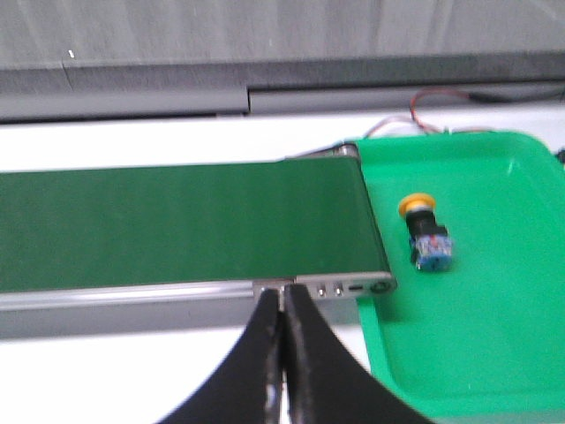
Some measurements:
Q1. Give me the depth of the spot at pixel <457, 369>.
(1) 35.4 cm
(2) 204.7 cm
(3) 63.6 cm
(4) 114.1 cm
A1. 1

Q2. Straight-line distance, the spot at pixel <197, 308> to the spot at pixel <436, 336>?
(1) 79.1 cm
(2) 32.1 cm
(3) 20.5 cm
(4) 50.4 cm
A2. 3

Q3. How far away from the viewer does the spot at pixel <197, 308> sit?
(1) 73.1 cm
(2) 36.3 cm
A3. 2

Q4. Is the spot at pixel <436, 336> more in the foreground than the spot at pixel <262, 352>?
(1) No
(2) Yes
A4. 1

